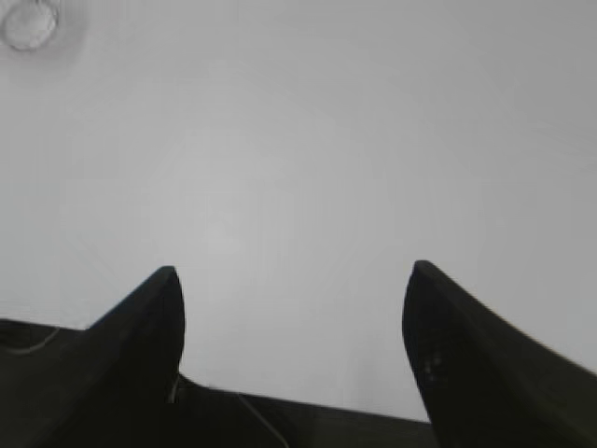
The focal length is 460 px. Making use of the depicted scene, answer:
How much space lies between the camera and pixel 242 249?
1.105ft

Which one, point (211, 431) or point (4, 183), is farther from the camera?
point (4, 183)

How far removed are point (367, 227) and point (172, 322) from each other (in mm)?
241

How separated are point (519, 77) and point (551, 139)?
0.180 ft

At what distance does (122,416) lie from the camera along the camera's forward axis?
80 millimetres

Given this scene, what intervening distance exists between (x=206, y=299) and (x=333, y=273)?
0.306 feet

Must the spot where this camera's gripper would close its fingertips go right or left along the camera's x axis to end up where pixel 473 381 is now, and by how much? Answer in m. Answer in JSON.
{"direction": "right", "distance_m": 0.033}

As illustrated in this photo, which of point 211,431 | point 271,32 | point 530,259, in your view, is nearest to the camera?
point 211,431

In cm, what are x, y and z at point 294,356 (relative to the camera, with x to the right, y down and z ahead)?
(-0.4, 10.3, 31.6)

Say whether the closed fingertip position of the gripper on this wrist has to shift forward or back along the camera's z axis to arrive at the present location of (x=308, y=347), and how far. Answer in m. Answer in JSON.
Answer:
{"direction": "forward", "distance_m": 0.196}

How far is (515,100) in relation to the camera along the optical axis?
1.156 feet

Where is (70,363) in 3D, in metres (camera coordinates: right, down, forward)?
(-0.037, 0.025, 0.075)

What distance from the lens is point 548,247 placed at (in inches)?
12.77

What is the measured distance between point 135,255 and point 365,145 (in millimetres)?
191

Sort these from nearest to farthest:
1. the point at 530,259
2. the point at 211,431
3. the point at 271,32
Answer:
the point at 211,431, the point at 530,259, the point at 271,32

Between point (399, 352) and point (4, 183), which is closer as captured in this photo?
point (399, 352)

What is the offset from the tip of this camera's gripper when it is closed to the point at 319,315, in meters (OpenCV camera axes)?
(0.014, 0.051, 0.201)

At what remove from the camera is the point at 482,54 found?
36.2 centimetres

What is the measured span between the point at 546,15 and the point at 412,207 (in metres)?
0.19

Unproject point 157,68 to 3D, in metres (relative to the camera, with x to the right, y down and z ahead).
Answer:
(-0.117, -0.113, 0.376)

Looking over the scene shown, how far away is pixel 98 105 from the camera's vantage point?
371 millimetres

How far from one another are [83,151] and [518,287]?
0.34m

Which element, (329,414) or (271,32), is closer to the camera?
(329,414)

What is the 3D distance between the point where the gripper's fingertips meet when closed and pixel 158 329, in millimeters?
37

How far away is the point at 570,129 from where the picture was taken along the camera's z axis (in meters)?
0.34

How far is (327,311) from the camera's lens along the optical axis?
32.2 cm

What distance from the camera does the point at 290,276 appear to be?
330 mm
